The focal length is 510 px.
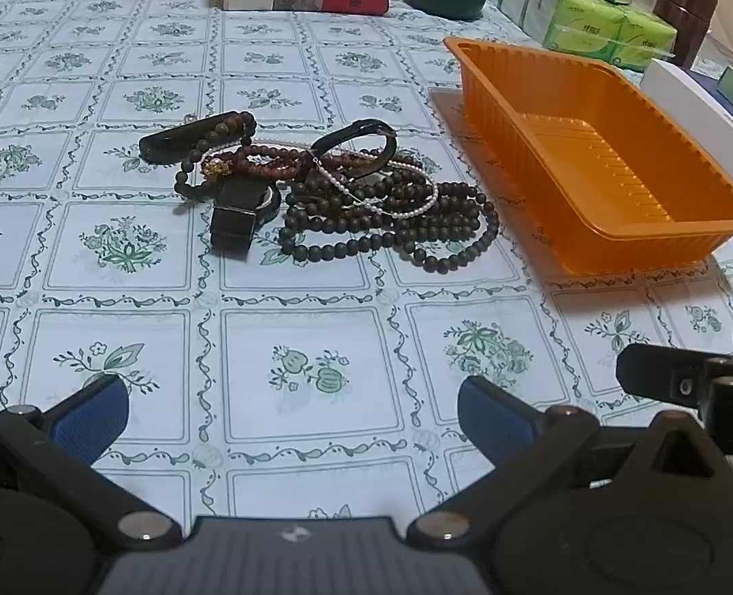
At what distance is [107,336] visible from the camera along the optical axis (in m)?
0.225

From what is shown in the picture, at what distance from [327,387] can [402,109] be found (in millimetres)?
279

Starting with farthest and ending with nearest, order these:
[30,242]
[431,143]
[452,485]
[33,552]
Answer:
[431,143] > [30,242] > [452,485] > [33,552]

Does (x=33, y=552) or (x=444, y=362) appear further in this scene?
(x=444, y=362)

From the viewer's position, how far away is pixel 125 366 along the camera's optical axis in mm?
219

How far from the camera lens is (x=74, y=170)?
0.960 feet

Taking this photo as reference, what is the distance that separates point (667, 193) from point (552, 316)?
21.6 centimetres

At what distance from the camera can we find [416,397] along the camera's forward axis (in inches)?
9.63

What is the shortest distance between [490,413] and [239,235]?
7.28 inches

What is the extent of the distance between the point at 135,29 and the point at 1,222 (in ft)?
1.063

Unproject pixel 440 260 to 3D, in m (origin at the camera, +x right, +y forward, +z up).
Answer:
(0.044, 0.301, 0.022)

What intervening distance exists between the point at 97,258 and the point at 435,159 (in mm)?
255

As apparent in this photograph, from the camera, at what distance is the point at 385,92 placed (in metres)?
0.437

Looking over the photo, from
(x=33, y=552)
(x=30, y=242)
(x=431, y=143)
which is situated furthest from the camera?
(x=431, y=143)

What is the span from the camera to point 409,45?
1.679 ft

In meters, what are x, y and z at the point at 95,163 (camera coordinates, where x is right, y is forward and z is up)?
(-0.183, 0.301, 0.090)

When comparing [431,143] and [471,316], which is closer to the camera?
[471,316]

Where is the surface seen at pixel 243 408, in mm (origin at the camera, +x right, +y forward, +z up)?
(-55, 222, -51)

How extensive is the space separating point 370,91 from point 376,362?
0.283m

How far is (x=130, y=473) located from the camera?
0.189 m

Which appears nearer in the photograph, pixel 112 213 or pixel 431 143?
pixel 112 213

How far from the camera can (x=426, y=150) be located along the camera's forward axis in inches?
15.26

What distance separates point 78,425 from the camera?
0.102 m
